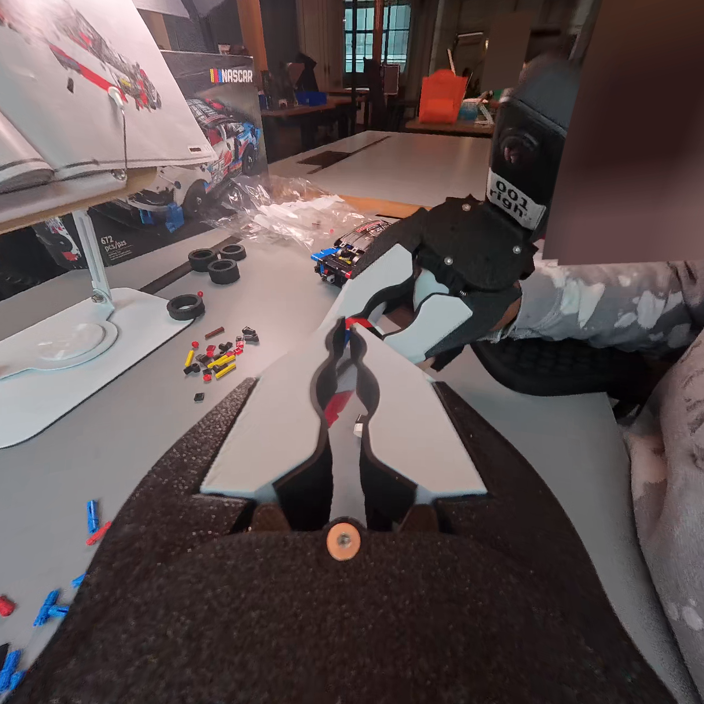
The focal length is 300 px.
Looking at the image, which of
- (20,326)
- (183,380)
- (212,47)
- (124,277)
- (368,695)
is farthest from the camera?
(212,47)

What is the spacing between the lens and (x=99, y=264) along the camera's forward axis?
13.66 inches

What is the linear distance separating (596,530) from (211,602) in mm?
273

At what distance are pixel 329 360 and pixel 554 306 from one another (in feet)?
0.87

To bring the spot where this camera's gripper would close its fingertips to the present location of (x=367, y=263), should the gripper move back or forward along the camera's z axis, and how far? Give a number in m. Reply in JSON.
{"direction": "forward", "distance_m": 0.040}

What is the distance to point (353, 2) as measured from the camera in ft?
13.79

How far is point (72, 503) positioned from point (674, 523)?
40.4 cm

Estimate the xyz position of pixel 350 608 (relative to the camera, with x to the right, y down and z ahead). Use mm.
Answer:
(0, 38, 44)

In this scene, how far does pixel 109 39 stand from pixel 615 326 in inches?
23.42

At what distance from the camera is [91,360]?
324 mm

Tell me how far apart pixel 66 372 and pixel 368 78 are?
3379 millimetres

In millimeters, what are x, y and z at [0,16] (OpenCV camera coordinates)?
(-267, -255, 224)

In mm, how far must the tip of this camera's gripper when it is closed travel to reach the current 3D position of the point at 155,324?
333

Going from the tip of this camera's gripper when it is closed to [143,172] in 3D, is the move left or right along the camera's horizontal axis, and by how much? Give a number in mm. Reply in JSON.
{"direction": "left", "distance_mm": 228}

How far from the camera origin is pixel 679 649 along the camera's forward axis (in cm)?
16.6

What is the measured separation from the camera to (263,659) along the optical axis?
0.04m

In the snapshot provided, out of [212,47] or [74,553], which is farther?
[212,47]

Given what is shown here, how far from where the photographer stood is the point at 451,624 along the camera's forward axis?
0.04 metres

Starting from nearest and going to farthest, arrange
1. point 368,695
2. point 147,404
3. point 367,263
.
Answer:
1. point 368,695
2. point 367,263
3. point 147,404

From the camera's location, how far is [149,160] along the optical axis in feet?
1.05

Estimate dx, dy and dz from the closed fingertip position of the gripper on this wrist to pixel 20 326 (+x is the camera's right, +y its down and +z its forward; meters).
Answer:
(-0.412, -0.017, 0.215)

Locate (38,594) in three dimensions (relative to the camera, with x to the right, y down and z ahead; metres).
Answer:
(-0.193, 0.149, 0.182)

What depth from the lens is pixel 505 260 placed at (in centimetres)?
18.3

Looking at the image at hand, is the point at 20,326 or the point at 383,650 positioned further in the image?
the point at 20,326

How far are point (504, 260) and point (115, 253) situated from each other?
58.2 cm

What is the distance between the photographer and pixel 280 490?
64mm

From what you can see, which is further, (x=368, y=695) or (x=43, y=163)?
(x=43, y=163)
